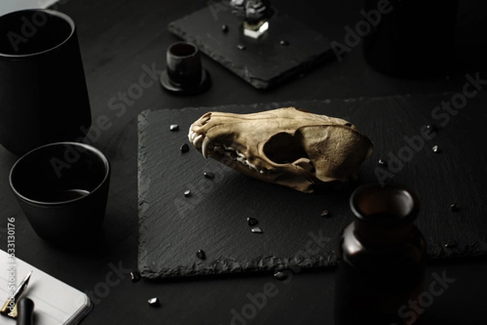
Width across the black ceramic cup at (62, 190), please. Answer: about 7.8 cm
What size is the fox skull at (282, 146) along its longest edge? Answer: about 13.9 cm
